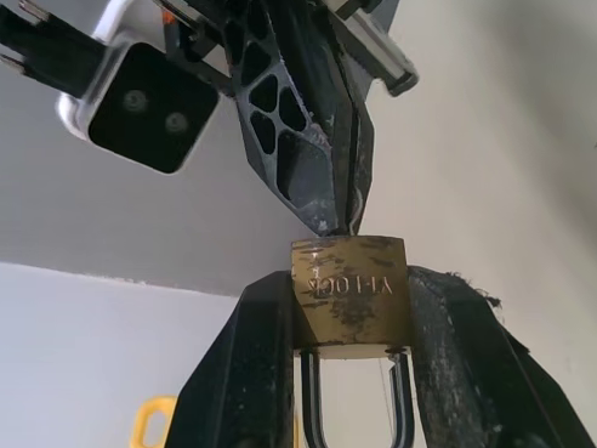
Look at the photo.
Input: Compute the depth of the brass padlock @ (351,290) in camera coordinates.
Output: 9cm.
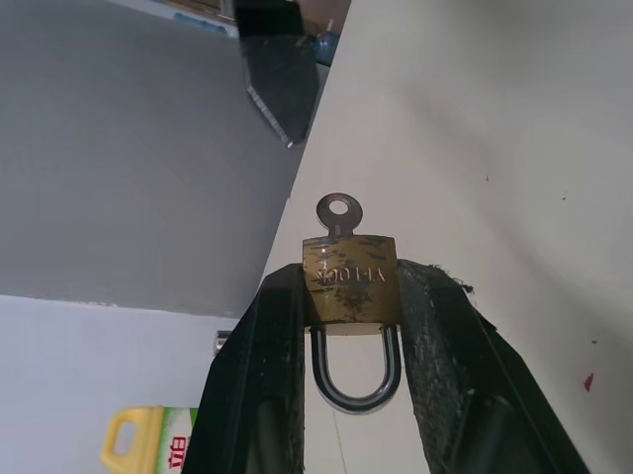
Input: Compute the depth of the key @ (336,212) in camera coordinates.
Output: 11cm.
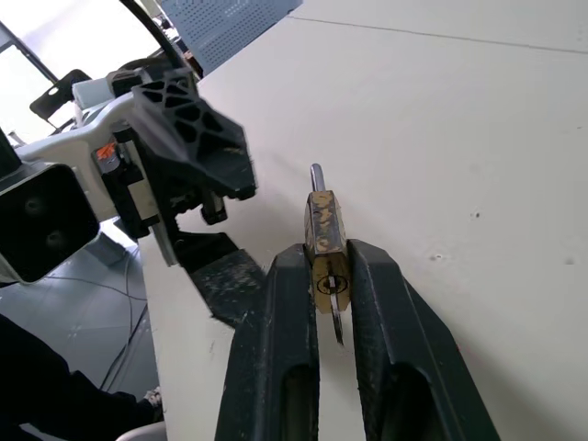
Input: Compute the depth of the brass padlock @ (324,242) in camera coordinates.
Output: 9cm.
